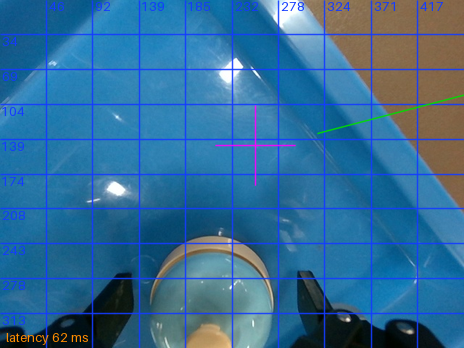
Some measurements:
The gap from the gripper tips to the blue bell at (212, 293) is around 4cm.
